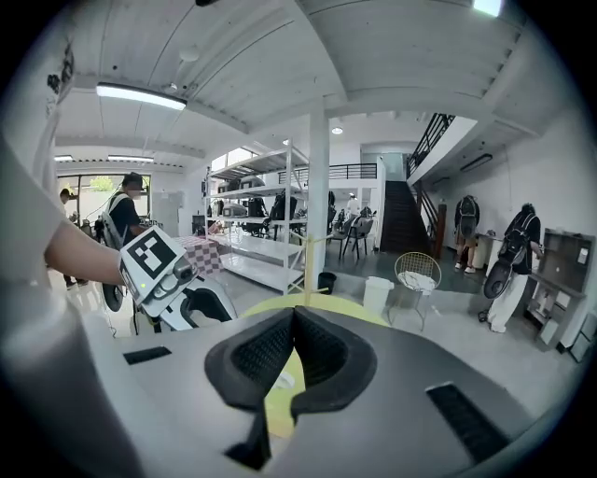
- Check: the spot at column 400, row 189 nearer than 4 m to camera? Answer yes or no.
- No
- Guess how far the spot at column 323, row 152 is from the lens.
- That's 1.71 m.
- Is it the case that the spot at column 241, row 176 is closer to the camera than the spot at column 398, row 275? Answer yes or no.
- No
- How far does the camera sit from the spot at column 235, row 127?
- Estimated at 2.05 m.
